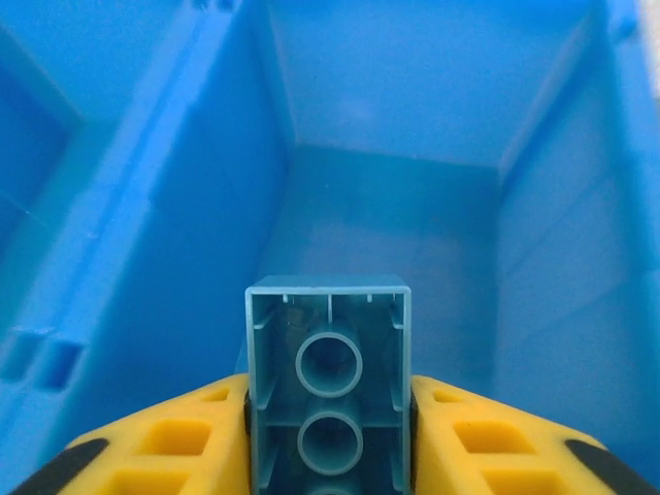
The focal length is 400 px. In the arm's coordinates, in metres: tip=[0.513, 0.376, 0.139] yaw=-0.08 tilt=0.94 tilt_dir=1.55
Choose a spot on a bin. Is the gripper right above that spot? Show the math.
Bin: pixel (200, 149)
Going straight down, the gripper lands at: (335, 395)
Error right in the image ≈ -0.047 m
Error up in the image ≈ 0.080 m
Image right, in the arm's axes = (cos(yaw), sin(yaw)) = (cos(-0.08), sin(-0.08)) = (0.997, -0.080)
Image up, in the arm's axes = (-sin(yaw), cos(yaw)) = (0.080, 0.997)
Move = error right * image right + error up * image up = -0.047 * (0.997, -0.080) + 0.080 * (0.080, 0.997) = (-0.040, 0.084) m
Goal = tip + move = (0.513, 0.376) + (-0.040, 0.084) = (0.473, 0.460) m
Distance to move = sqrt((-0.040)^2 + 0.084^2) = 0.093 m
Lined up (within 0.02 m)? 0.093 >= 0.02, so no
